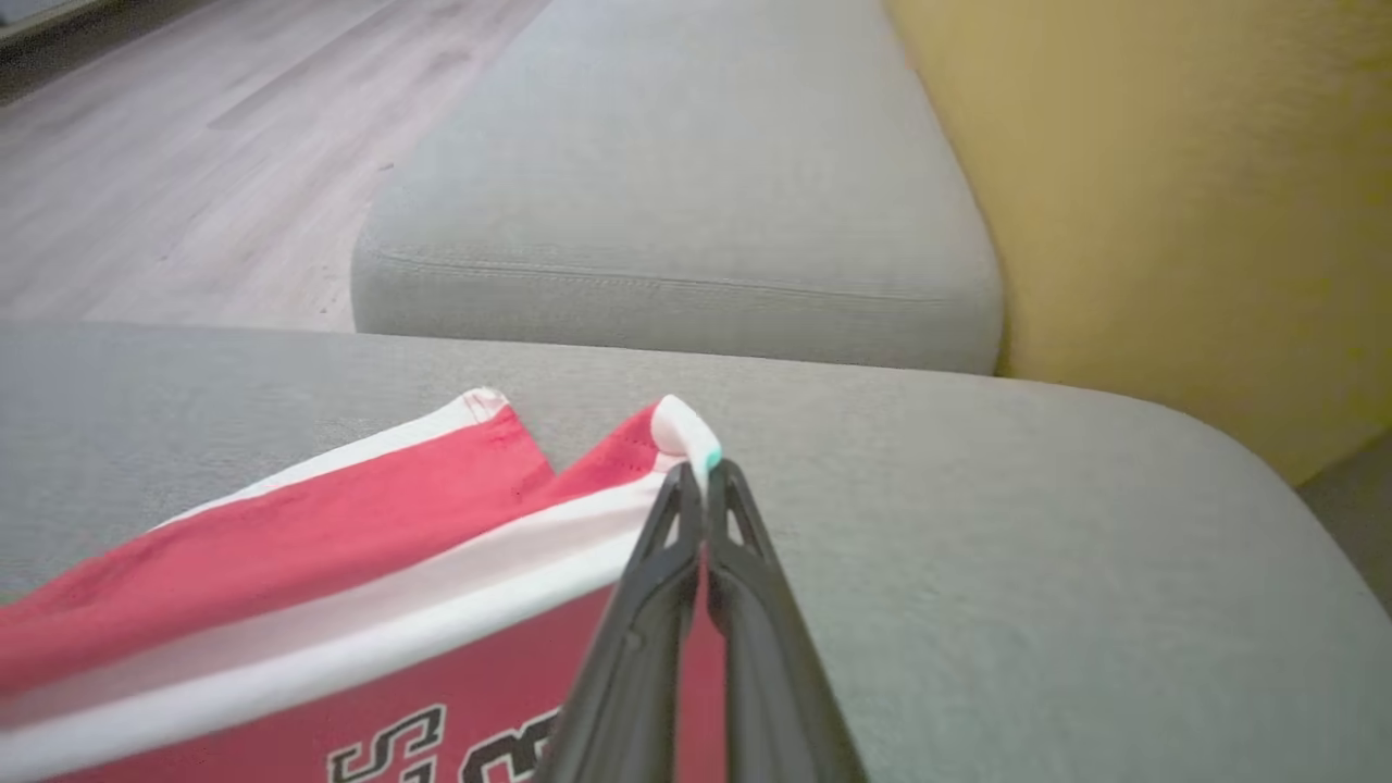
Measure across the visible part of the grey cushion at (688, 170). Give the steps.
True span ≈ 49.7 cm
Opposite edges: (414, 152), (968, 189)
Span in pixels = √((968 - 414)² + (189 - 152)²) = 555 px
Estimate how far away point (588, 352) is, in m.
0.302
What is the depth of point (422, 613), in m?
0.185
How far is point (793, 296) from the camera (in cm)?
40.8
